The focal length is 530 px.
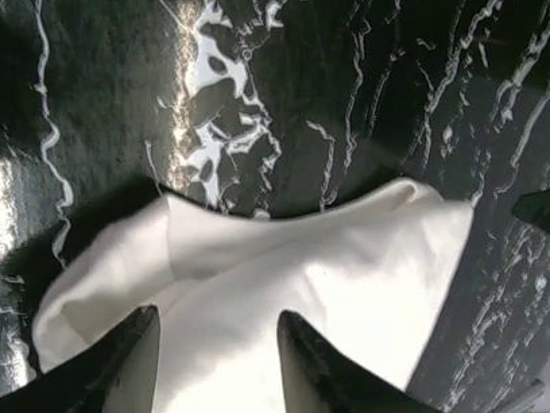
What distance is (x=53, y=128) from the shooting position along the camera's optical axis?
0.551ft

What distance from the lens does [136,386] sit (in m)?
0.093

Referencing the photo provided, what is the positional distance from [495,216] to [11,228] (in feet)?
1.140

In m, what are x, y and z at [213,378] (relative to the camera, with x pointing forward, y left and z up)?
(0.200, 0.024, -0.067)

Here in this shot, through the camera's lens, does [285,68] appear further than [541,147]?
No

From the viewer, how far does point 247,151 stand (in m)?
0.225

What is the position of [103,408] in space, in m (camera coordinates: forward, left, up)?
(0.072, 0.025, -0.029)

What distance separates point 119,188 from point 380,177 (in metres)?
0.153

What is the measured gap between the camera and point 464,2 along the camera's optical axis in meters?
0.266

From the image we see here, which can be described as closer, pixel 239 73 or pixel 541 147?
pixel 239 73

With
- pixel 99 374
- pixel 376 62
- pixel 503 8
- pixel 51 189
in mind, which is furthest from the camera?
pixel 503 8

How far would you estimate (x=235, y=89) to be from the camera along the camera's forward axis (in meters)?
0.206

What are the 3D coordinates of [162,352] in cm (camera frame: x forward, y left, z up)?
(18.7, 4.1, -5.4)

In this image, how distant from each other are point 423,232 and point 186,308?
14.9 centimetres

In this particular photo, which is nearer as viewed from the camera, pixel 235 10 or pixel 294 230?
pixel 235 10

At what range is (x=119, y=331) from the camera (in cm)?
11.0

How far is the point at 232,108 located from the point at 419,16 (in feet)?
0.340

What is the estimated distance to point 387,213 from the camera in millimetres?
289

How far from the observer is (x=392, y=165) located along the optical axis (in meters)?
0.295

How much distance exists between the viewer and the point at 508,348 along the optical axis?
2.009 feet

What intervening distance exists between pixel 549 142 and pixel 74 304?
35.7 centimetres

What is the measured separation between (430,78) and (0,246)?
217mm

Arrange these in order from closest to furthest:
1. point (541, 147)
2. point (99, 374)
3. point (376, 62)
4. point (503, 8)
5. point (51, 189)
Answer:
1. point (99, 374)
2. point (51, 189)
3. point (376, 62)
4. point (503, 8)
5. point (541, 147)
